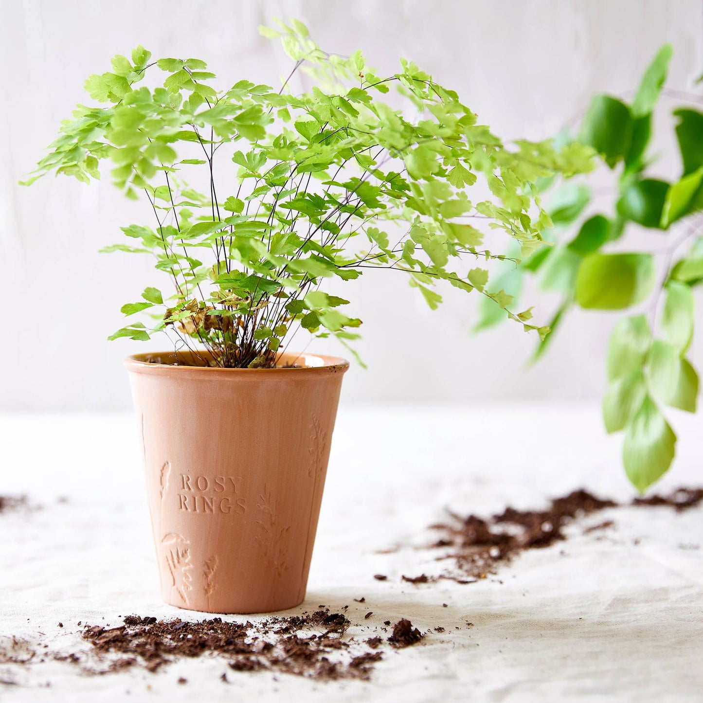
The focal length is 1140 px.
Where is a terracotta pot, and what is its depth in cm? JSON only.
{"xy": [235, 475], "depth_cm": 53.0}
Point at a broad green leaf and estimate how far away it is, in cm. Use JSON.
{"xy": [647, 446], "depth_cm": 59.2}
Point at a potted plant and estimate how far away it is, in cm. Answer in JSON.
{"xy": [276, 278], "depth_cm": 49.2}
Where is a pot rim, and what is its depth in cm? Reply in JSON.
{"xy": [312, 368], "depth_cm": 53.1}
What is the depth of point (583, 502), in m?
0.757
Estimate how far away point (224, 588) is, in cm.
54.0
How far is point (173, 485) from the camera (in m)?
0.539
